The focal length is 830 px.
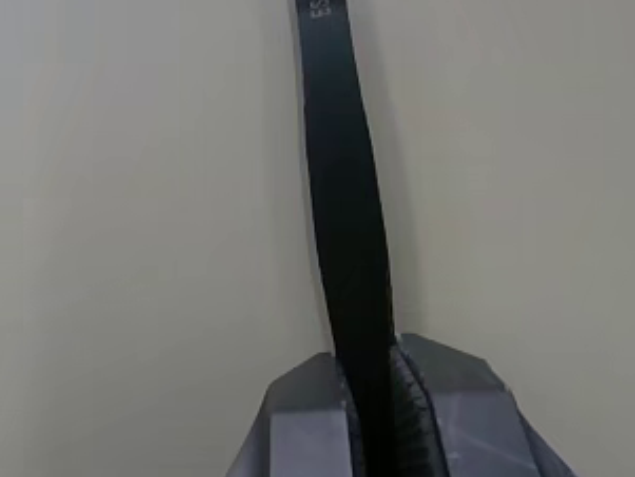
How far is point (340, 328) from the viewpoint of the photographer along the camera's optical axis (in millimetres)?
103

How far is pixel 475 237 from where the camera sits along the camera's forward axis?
114 mm

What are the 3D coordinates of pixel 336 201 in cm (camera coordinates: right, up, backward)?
(0.2, 0.5, -11.1)

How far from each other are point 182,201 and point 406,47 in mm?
41

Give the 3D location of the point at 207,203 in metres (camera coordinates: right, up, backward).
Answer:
(-0.015, 0.005, -0.115)

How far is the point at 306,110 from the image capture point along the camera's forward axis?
11.6 centimetres

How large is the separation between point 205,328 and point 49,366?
2.0 cm

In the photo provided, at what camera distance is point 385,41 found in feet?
0.419

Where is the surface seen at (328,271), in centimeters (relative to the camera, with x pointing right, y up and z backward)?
(0.1, -0.4, -10.8)

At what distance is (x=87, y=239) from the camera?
0.112 m

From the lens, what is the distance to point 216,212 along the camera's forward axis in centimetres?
11.4

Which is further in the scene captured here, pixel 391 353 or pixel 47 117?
pixel 47 117

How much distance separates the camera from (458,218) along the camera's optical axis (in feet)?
0.377

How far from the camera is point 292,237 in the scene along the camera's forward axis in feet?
0.370

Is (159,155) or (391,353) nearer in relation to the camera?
(391,353)

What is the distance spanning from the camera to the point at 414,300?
10.9 centimetres

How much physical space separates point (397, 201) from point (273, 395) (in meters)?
0.044

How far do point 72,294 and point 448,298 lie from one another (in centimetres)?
4.9

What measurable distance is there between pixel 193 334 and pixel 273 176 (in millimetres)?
25

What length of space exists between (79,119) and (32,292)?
0.089 feet
